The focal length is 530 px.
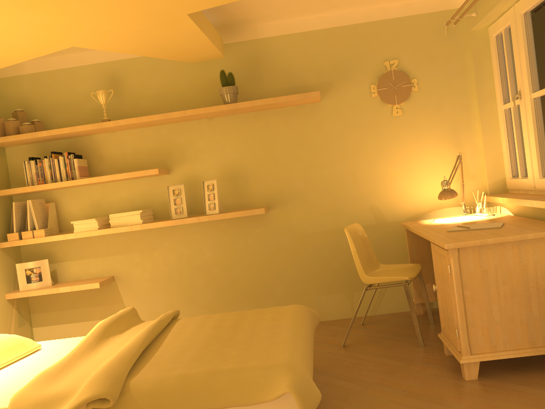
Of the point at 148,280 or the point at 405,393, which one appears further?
the point at 148,280

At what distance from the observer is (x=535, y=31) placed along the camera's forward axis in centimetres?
325

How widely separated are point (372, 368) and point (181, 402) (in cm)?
140

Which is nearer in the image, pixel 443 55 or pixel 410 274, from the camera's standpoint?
pixel 410 274

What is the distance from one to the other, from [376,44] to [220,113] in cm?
133

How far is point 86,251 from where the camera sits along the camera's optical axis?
14.4 ft

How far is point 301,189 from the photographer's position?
4.21 meters

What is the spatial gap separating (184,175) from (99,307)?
130 cm

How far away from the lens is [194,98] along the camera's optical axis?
13.9ft

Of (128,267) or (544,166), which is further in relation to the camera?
(128,267)

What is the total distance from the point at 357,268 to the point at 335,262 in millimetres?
717

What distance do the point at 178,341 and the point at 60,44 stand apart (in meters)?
1.94

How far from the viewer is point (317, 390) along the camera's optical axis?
207 cm

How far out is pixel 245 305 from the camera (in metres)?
4.29

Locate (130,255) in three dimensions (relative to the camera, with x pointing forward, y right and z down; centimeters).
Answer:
(435, -116, 41)

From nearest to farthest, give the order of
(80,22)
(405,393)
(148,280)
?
(405,393) < (80,22) < (148,280)

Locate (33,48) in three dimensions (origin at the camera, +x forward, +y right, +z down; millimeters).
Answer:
(3255, -1458, -950)

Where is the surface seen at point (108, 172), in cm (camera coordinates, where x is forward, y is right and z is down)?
(433, -133, -26)

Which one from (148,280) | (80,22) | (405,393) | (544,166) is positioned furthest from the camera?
(148,280)

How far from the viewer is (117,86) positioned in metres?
4.29

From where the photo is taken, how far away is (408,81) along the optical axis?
13.4 feet

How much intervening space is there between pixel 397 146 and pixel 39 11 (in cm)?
265

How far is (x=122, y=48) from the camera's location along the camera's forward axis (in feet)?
11.5
